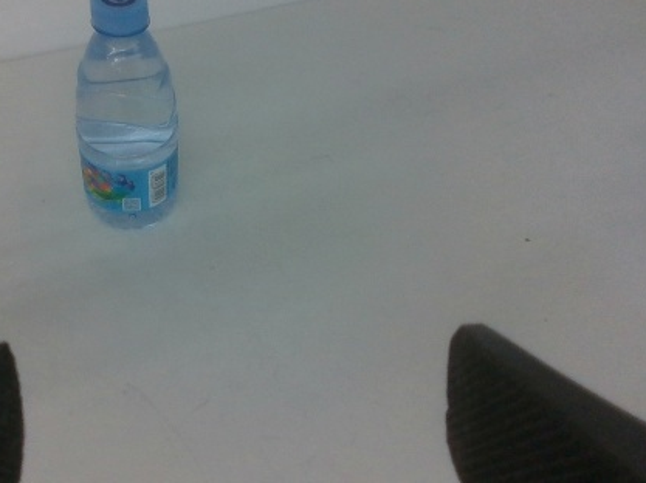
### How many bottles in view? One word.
One

### Need to know: does aligning with the blue label near (129, 186) require a leftward move of the jaws? (yes/no)
yes

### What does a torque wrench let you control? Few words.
how tightly a fastener is turned

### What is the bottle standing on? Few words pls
a pale, plain surface

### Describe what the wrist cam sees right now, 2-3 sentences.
A small clear plastic bottle with a blue cap stands near the upper left on a plain pale surface. Two dark gripper fingers poke in at the lower left and lower right. The rest of the surface is mostly empty apart from a few faint marks and a dark speck.

